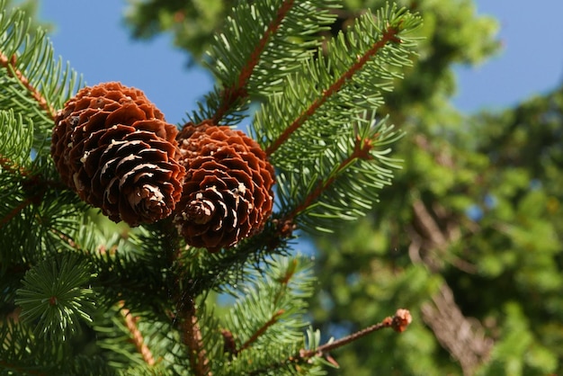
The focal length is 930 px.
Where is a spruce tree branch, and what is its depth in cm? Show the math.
Position in the image: (334, 88)
Edges: (267, 153), (397, 29)
Size in the image = √((397 − 267)² + (153 − 29)²) = 180 px
Real size ≈ 8.5 cm
Depth = focal length × real size ÷ size in the image = 930 × 8.5 ÷ 180 = 43.9 cm
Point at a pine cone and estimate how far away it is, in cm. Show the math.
Position in the image: (118, 154)
Edges: (75, 96), (165, 217)
Size in the image = √((165 − 75)² + (217 − 96)²) = 151 px
Real size ≈ 6.2 cm
Depth = focal length × real size ÷ size in the image = 930 × 6.2 ÷ 151 = 38.2 cm
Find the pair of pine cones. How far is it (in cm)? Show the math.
Position in the image: (161, 166)
Edges: (55, 123), (271, 211)
Size in the image = √((271 − 55)² + (211 − 123)²) = 233 px
Real size ≈ 9.7 cm
Depth = focal length × real size ÷ size in the image = 930 × 9.7 ÷ 233 = 38.7 cm
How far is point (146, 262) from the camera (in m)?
0.433
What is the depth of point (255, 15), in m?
0.453
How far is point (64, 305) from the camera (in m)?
0.366
